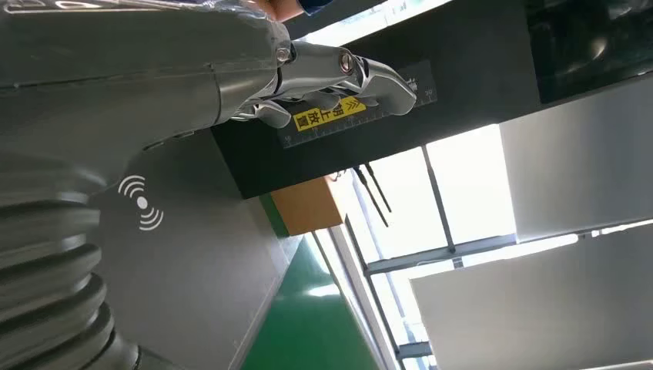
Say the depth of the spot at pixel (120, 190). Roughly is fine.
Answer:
About 0.29 meters
